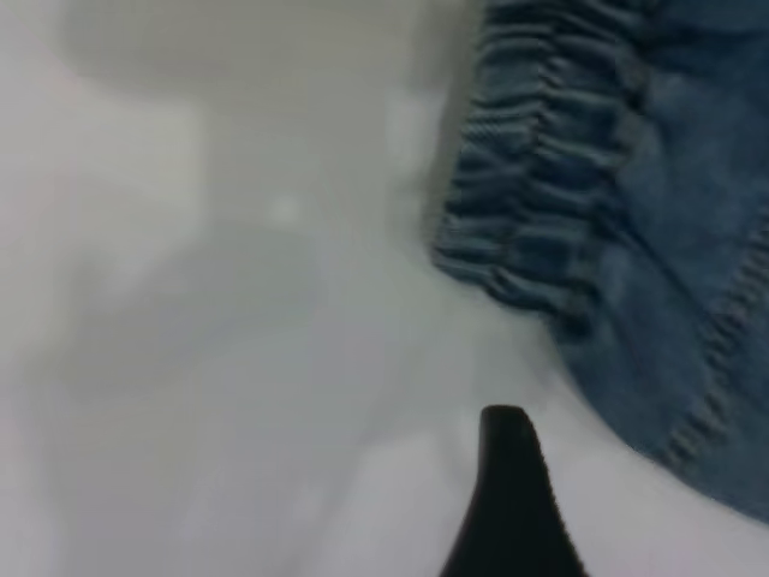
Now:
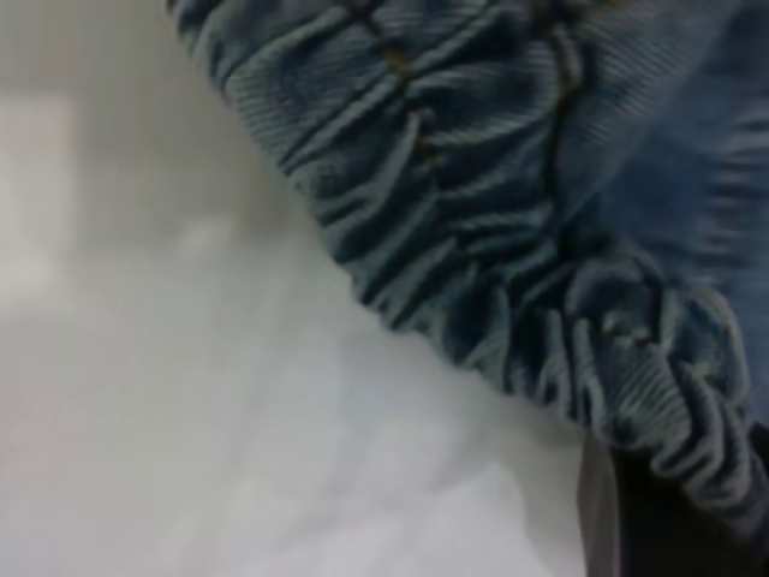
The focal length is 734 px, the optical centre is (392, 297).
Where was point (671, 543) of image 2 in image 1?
on the gripper
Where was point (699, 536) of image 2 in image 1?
on the gripper
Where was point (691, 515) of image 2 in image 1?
on the gripper
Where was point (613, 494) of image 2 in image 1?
on the gripper
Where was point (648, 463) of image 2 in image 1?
on the gripper
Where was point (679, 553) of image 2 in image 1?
on the gripper
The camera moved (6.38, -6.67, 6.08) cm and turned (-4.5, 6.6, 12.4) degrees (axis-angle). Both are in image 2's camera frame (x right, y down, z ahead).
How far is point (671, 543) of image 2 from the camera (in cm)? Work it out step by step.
Match in image 1: it moves with the camera, so can't triangulate
Estimated depth ≈ 8.5 cm
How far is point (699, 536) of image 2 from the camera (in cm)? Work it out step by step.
Match in image 1: it moves with the camera, so can't triangulate
Estimated depth ≈ 8.7 cm
